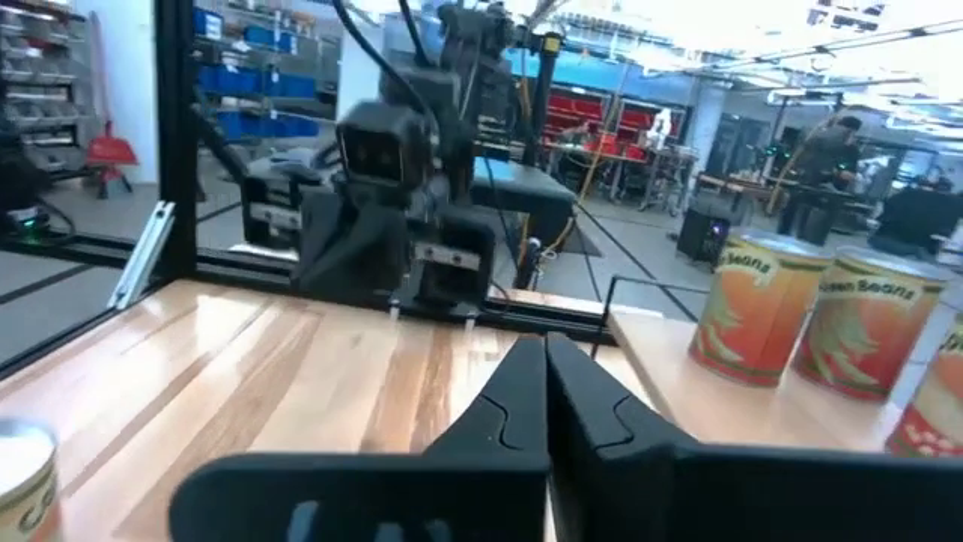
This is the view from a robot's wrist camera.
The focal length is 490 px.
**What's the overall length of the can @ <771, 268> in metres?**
0.106

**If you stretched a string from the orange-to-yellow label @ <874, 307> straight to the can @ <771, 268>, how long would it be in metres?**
0.089

